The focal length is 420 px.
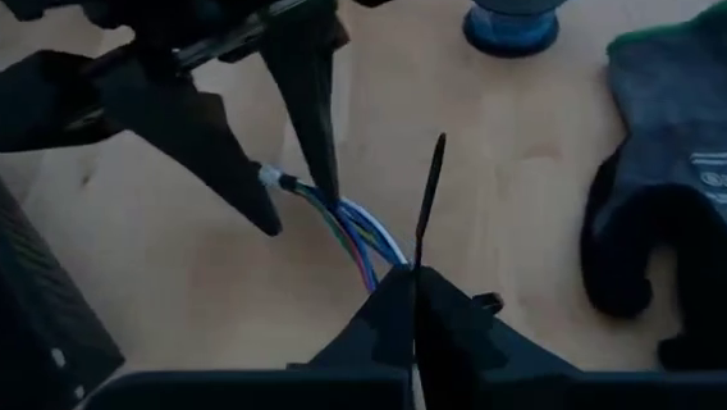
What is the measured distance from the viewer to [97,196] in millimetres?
270

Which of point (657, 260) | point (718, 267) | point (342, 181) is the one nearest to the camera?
point (718, 267)

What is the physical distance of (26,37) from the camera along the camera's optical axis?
14.70 inches

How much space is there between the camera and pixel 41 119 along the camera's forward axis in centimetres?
16.8

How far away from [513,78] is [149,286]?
0.852 ft

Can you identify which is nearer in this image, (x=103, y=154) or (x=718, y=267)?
(x=718, y=267)

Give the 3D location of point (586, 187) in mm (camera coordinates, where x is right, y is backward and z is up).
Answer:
(125, -228, 10)

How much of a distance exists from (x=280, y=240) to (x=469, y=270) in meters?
0.106

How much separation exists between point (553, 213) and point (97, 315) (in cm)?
25.7

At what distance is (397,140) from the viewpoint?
0.262 meters

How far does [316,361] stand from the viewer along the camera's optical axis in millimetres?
61

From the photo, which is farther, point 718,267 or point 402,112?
point 402,112

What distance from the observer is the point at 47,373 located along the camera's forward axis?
0.691 ft

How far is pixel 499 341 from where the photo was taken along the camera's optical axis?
66 mm

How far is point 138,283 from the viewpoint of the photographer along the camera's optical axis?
0.236 meters

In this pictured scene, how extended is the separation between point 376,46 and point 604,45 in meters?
0.158

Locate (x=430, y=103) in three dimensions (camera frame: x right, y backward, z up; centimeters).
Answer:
(4.5, -27.4, 6.7)

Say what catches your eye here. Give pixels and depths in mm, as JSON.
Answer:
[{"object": "grey glove", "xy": [700, 160], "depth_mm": 198}, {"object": "blue spool", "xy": [511, 12], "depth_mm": 261}]
